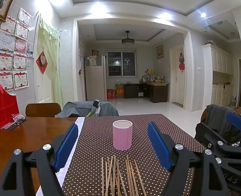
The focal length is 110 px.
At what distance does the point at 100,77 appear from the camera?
3795mm

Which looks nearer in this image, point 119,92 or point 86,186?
point 86,186

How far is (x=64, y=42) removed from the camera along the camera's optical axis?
2.040 metres

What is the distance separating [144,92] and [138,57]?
170.5cm

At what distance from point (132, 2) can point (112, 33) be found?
2.064 m

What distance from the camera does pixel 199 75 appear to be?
8.808 ft

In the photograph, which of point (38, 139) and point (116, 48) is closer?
point (38, 139)

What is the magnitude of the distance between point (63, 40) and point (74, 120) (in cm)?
214.0

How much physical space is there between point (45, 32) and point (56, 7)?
2.425ft

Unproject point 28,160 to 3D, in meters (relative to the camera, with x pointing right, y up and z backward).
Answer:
(-0.073, -0.052, -0.057)

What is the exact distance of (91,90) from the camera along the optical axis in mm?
3827

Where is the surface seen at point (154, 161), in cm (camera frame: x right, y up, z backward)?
(13.0, -23.2, -35.4)

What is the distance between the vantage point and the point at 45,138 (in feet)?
1.511

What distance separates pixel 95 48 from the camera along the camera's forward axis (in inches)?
177.80

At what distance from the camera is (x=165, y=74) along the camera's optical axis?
416.0 cm

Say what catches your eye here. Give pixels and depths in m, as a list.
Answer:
- chopsticks (120, 183): 0.263 m
- bench (20, 136): 0.420 m
- brown dotted cloth (167, 127): 0.620 m
- pink cup (122, 135): 0.417 m

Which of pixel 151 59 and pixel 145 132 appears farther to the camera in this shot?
pixel 151 59

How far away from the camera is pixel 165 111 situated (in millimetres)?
3054
